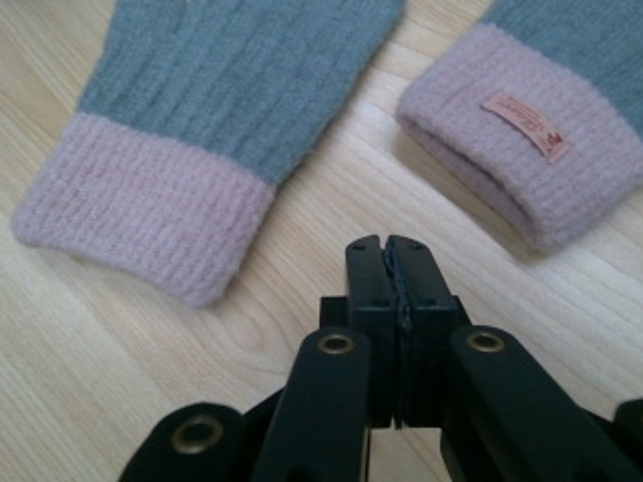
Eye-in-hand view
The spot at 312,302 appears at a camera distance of 15.6 cm.
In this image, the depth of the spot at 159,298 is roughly 16.2 cm.
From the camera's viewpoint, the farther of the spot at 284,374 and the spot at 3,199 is the spot at 3,199.
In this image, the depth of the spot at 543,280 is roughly 14.9 cm.
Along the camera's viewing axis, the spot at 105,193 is 16.7 cm out.
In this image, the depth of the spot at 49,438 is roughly 15.4 cm.
